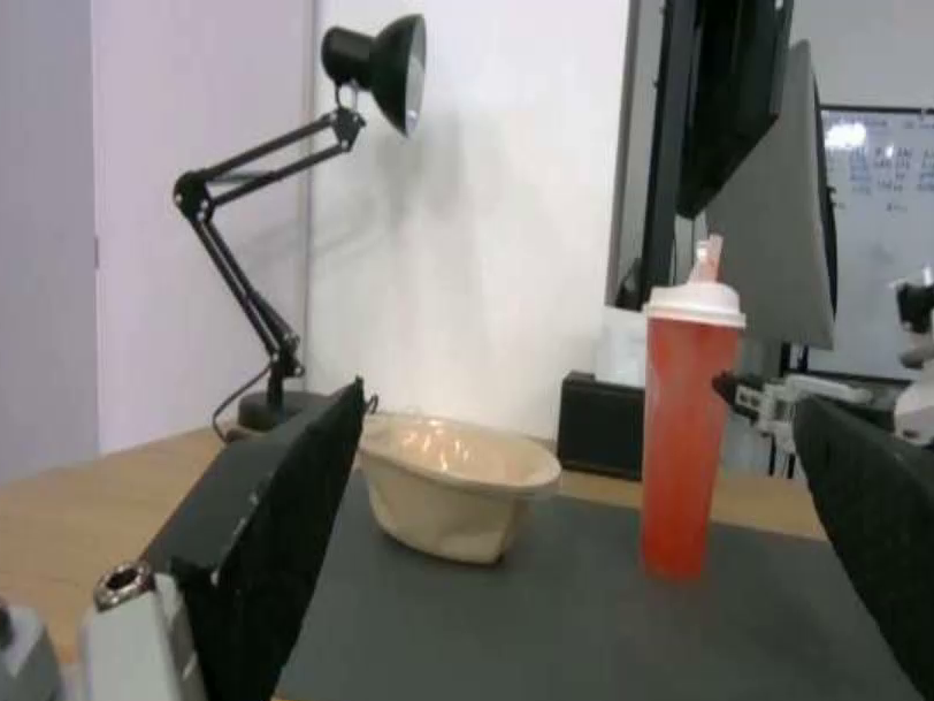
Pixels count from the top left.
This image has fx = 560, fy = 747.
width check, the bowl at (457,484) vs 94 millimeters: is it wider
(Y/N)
Y
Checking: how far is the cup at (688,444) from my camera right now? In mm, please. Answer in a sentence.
The cup at (688,444) sits 466 millimeters from the camera.
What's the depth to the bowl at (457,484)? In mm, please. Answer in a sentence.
The z-distance from the camera to the bowl at (457,484) is 427 millimeters.
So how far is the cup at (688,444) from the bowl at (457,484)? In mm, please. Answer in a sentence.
The distance separating the cup at (688,444) and the bowl at (457,484) is roughly 194 millimeters.
